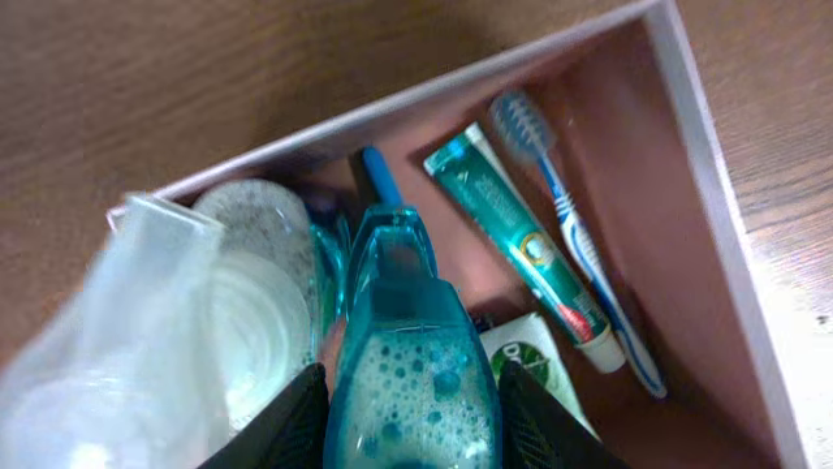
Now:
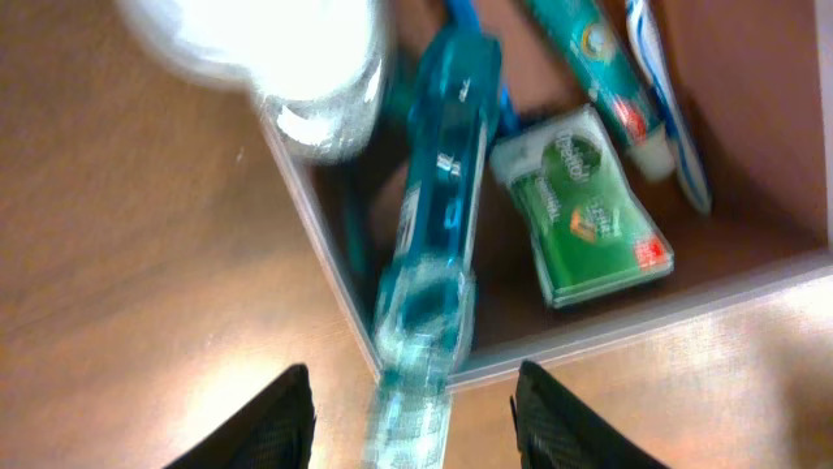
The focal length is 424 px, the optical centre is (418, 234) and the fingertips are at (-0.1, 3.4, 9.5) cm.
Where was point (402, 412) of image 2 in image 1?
out of view
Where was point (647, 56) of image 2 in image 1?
[584, 257]
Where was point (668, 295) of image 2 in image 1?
out of view
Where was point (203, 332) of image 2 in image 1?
out of view
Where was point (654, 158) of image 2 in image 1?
[603, 353]
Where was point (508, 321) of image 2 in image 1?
out of view
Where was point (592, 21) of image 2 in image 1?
[530, 231]
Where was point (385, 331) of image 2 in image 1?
out of view
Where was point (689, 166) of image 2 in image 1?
[639, 357]
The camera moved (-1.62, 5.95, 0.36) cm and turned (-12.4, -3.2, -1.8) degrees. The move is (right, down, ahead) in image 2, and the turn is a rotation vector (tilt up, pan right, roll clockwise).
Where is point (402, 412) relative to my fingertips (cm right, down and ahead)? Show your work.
In image 1: out of view, so can't triangulate
Estimated depth ≈ 14.9 cm
Right of the camera = (x - centre x) × depth / focal length = (402 - 418) × 14.9 / 424 = -0.6 cm
Down from the camera = (y - centre y) × depth / focal length = (412 - 234) × 14.9 / 424 = 6.3 cm
Offset = (right, down, depth) - fingertips = (-0.6, 6.3, 14.9) - (-0.1, 3.4, 9.5) = (-0.5, 2.9, 5.4) cm
Is that point where the fingertips would close? no
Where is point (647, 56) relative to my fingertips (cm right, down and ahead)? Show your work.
In image 1: (584, 257)
Lens distortion: small
With the camera's turn undone = (584, 257) rotated by (12.4, 3.2, 1.8) degrees = (615, 170)
Parallax in y = 170 - 56 = 114 px
Pixels from centre = 170 - 234 = -64 px
Depth = (focal length × move down - pixels from centre × move ahead) / parallax = (424 × 5.95 - (-64) × 0.36) / 114 = (2522.8 - (-23.04)) / 114 = 2545.84 / 114 = 22.3 cm
Right of the camera ≈ 12.2 cm
Down from the camera ≈ -9.5 cm
Offset = (right, down, depth) - fingertips = (12.2, -9.5, 22.3) - (-0.1, 3.4, 9.5) = (12.3, -12.9, 12.8) cm
Is that point where the fingertips would close? no
